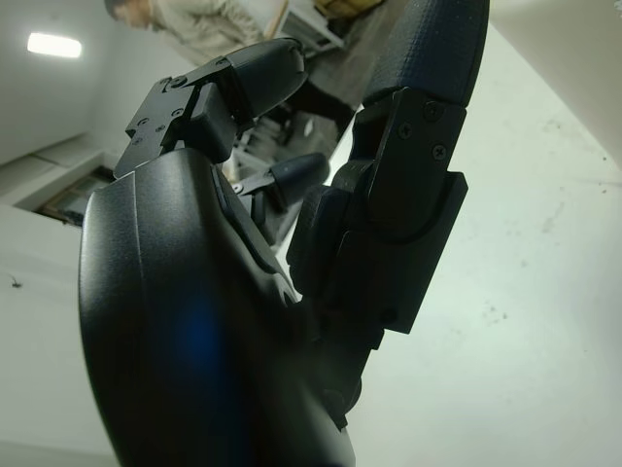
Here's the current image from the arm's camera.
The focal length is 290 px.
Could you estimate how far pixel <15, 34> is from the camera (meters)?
1.544 m.
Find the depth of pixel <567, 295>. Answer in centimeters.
14.1 cm.
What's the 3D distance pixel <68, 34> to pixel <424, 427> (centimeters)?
275.8 cm.
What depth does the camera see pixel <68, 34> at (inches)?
74.2 in.
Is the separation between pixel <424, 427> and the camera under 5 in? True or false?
False.
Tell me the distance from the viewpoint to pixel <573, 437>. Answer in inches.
4.7 in.
